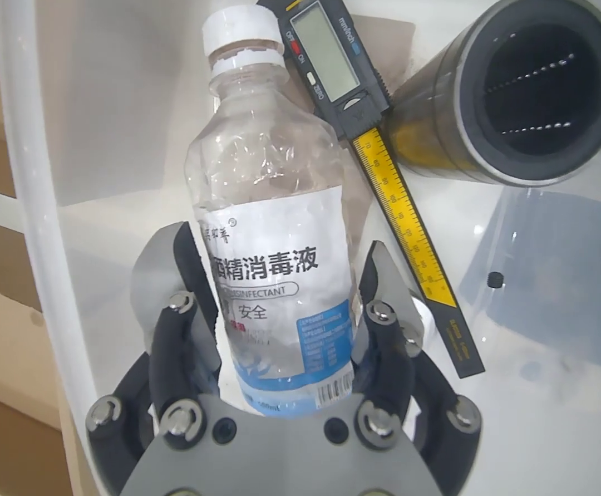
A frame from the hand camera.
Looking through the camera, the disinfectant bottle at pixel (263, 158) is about 3.3 inches away.
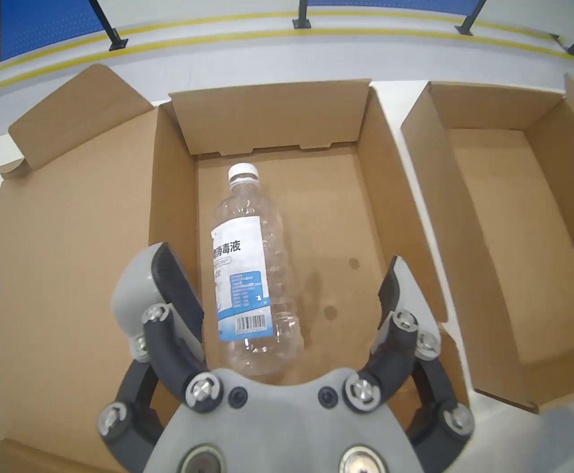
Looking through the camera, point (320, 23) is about 62.1 inches away.
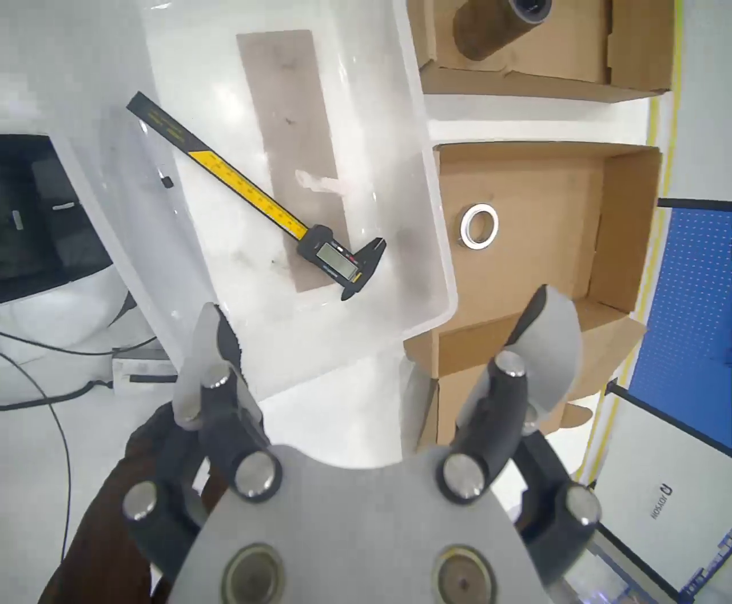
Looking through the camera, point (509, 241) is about 13.1 inches away.
